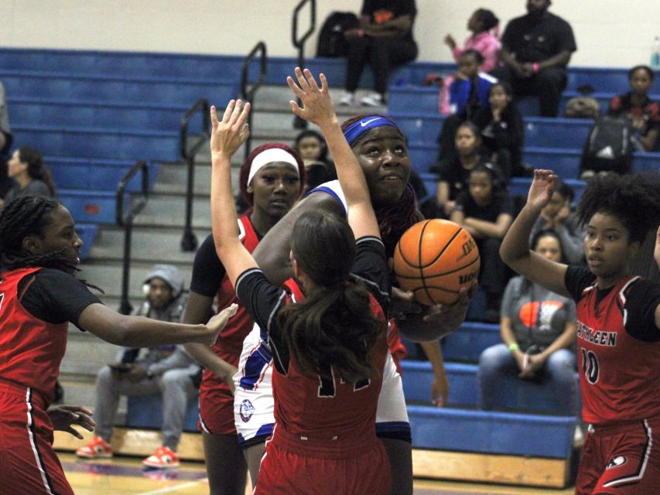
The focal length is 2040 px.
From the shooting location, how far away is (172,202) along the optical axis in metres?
19.7

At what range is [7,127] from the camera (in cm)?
1894

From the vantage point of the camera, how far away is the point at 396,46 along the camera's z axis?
69.4 feet

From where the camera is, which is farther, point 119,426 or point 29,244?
point 119,426

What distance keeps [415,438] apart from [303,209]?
7.74 metres

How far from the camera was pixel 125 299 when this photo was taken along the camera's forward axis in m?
16.2

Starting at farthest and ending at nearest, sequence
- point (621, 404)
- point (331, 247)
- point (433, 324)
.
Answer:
point (621, 404) → point (433, 324) → point (331, 247)

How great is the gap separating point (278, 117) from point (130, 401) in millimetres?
6785

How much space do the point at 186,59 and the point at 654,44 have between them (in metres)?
5.26

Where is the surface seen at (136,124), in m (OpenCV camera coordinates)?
(-2.01, -1.28, 21.27)

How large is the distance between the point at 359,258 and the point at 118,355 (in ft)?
30.7

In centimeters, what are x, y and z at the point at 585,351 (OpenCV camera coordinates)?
(100, 41, 797)

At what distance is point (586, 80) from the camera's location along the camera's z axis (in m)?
21.2

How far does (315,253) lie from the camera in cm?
547

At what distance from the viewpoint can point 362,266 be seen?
5.80 meters

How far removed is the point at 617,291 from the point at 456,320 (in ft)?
5.11

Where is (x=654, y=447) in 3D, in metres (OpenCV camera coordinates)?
(1.19, 0.74, 7.50)

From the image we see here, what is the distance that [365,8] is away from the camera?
21456 millimetres

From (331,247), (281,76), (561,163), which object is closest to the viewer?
(331,247)

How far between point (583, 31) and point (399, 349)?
13.6m

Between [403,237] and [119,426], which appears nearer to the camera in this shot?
[403,237]

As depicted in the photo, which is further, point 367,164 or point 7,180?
point 7,180

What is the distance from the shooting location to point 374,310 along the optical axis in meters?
5.74
